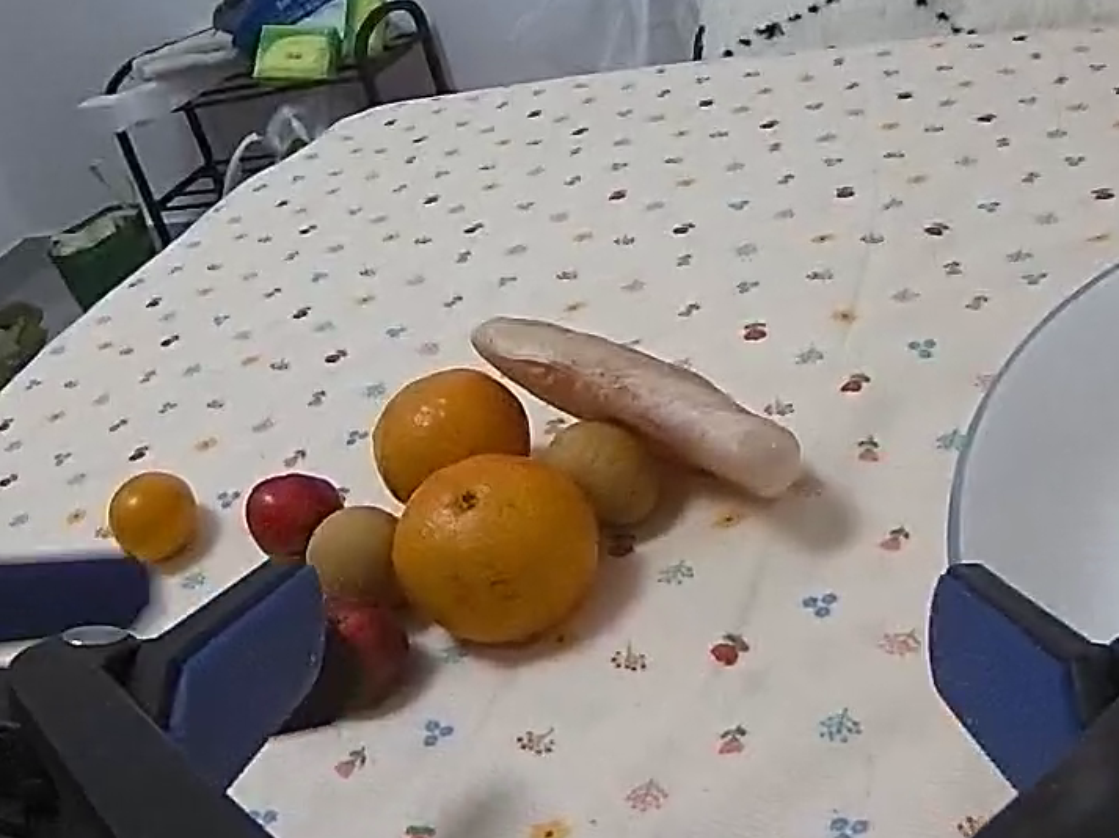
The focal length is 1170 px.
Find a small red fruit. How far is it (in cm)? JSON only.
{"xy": [287, 502], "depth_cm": 27.8}
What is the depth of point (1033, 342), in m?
0.23
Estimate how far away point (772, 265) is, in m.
0.36
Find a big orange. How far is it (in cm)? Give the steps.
Position in the image: (496, 537)
Endpoints: (416, 488), (578, 605)
Span in pixels = √((578 − 416)² + (605 − 488)²) = 200 px
Real span ≈ 4.2 cm
Distance = focal length × real span ÷ span in pixels = 1170 × 4.2 ÷ 200 = 24.6 cm
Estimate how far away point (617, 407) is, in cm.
26.6
